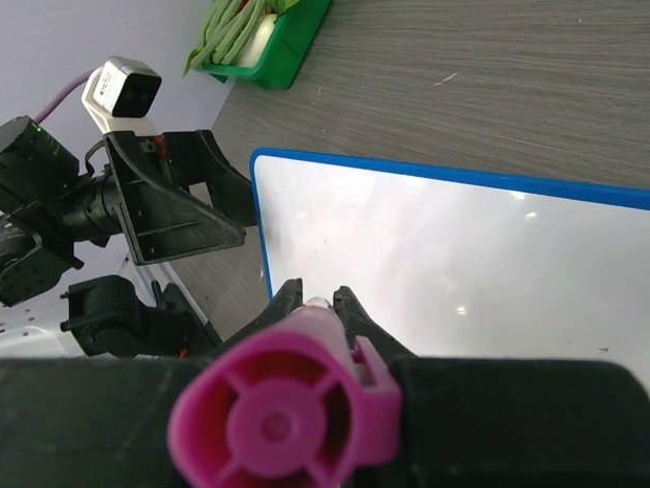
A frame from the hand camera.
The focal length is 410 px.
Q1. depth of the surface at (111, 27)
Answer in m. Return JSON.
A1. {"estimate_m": 0.625}

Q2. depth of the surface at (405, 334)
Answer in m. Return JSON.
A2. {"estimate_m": 0.245}

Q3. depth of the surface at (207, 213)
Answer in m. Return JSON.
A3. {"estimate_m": 0.304}

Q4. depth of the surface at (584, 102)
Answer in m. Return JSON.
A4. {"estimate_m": 0.296}

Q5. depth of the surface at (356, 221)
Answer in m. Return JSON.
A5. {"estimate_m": 0.247}

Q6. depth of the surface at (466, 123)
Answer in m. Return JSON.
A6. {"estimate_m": 0.360}

